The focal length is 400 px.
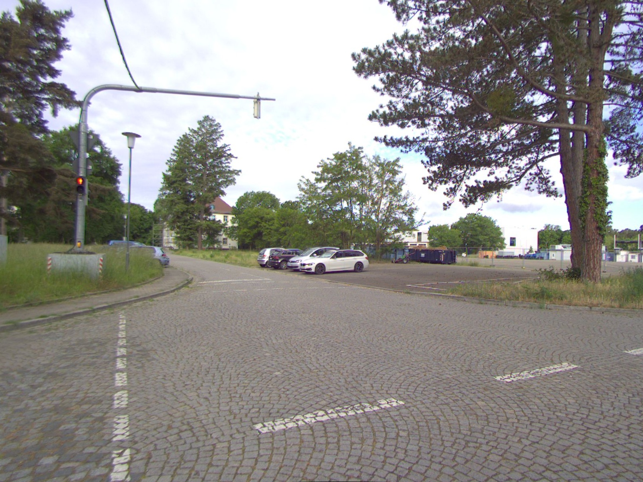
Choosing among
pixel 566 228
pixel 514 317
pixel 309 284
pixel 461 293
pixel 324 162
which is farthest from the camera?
pixel 324 162

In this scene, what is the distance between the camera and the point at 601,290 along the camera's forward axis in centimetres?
1212

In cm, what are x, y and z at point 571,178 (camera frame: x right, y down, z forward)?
(1073, -260, 1644)

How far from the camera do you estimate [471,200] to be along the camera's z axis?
863 inches

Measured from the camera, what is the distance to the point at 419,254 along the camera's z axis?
46.7 metres

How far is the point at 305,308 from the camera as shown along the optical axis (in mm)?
9558

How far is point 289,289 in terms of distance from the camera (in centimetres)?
1334

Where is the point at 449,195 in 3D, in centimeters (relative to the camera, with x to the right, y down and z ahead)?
(694, -234, 2103)

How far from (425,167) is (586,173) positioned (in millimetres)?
7342

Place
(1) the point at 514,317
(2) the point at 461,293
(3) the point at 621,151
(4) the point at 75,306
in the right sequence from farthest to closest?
(3) the point at 621,151 → (2) the point at 461,293 → (4) the point at 75,306 → (1) the point at 514,317

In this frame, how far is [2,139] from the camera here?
2476 cm

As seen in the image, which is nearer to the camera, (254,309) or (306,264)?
(254,309)

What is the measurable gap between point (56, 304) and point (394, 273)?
50.1 feet

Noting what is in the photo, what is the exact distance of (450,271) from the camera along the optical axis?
22028 millimetres

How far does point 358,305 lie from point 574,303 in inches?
249

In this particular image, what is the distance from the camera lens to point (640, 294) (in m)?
11.0

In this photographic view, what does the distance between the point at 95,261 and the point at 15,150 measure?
45.6 feet

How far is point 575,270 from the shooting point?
1599 cm

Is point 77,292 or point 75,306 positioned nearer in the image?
point 75,306

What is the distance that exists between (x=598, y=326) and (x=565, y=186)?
10.2 meters

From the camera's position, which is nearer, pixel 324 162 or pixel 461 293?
pixel 461 293

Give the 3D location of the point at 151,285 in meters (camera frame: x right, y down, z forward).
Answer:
(-5.80, 1.48, 13.86)

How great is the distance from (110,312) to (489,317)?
847cm
